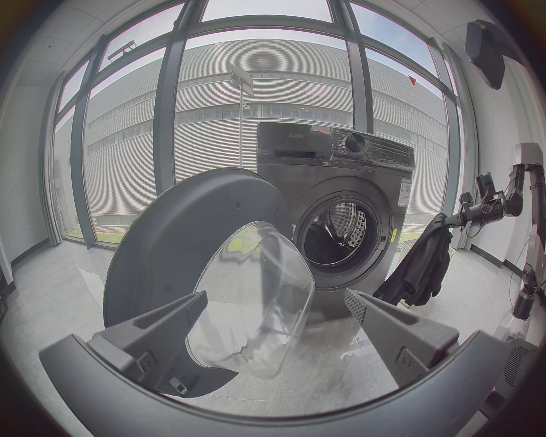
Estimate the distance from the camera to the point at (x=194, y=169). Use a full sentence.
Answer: In this image, the depth of the point at (x=194, y=169) is roughly 103 centimetres.
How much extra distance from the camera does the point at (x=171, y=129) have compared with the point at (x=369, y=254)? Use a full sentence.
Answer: The front-to-back separation from the point at (x=369, y=254) back to the point at (x=171, y=129) is 36 centimetres.
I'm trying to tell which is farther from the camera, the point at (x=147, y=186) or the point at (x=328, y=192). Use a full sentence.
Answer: In this photo, of the point at (x=147, y=186) and the point at (x=328, y=192), the more distant one is the point at (x=147, y=186).
